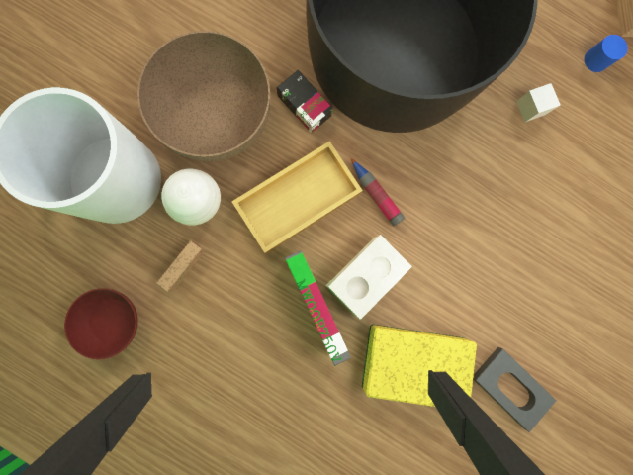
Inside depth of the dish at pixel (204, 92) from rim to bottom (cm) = 4.7
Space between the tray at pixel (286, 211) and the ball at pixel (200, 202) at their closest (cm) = 1.2
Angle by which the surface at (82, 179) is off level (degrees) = 0
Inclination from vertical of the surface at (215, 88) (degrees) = 90
